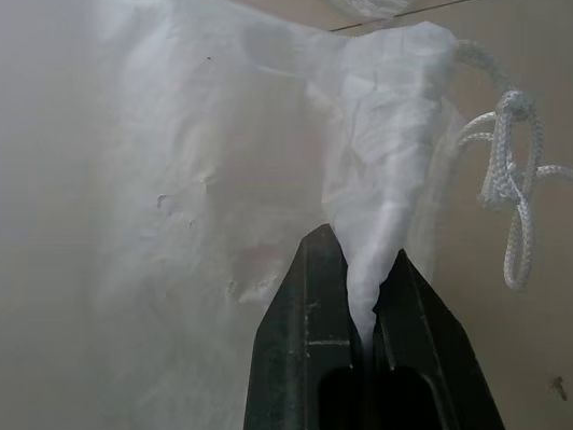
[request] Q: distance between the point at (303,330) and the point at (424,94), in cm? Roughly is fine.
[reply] About 5 cm
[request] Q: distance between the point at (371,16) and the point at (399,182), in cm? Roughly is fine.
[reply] About 22 cm
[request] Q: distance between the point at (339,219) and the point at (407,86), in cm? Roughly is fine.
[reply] About 3 cm
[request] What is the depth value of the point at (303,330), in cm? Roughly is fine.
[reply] About 6 cm
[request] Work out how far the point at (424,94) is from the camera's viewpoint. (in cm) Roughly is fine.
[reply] About 8 cm
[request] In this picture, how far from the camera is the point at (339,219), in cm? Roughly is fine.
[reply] About 8 cm
